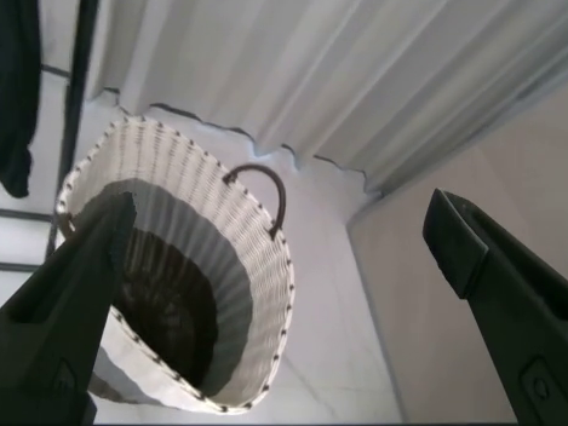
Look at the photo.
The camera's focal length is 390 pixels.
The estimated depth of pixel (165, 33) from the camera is 114.2 centimetres.
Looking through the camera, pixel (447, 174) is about 129.4 centimetres away.
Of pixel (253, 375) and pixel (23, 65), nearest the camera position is pixel (23, 65).
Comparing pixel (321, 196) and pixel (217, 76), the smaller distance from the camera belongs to pixel (217, 76).
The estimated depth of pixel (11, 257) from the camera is 86.9 centimetres.
